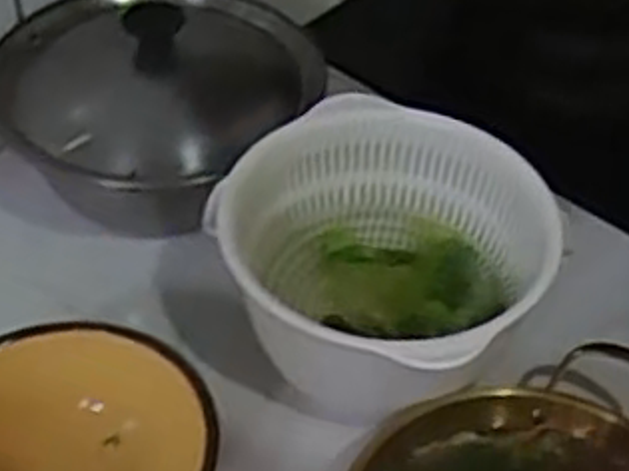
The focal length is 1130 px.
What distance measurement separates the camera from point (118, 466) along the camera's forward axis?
0.66 m

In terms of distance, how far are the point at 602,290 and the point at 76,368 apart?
38.8 centimetres

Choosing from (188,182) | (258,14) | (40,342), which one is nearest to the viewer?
(40,342)

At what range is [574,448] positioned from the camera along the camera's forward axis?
688 millimetres

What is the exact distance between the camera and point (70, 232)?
870 millimetres

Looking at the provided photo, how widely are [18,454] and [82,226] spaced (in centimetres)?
25.3

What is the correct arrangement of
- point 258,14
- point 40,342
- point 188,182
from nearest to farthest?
point 40,342 → point 188,182 → point 258,14

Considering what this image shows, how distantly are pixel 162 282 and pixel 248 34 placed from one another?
0.24 metres

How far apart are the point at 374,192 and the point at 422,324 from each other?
122mm

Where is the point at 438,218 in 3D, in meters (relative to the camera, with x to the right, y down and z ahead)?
(0.091, -0.012, 0.815)

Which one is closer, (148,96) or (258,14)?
(148,96)

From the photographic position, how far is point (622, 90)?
1.14 metres

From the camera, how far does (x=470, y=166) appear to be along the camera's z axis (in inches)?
31.37

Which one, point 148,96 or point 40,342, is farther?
point 148,96

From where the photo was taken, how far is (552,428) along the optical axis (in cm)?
69.3

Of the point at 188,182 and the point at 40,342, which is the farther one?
the point at 188,182

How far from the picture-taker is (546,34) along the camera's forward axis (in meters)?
1.03

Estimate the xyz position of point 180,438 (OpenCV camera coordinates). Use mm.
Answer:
(-72, 111, 619)

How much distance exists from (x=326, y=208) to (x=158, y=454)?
0.25 m

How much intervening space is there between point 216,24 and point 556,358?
408 mm

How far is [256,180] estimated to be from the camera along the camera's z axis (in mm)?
787

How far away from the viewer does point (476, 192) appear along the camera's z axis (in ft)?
2.61

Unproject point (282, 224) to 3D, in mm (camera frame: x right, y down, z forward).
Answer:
(-22, -8, 808)
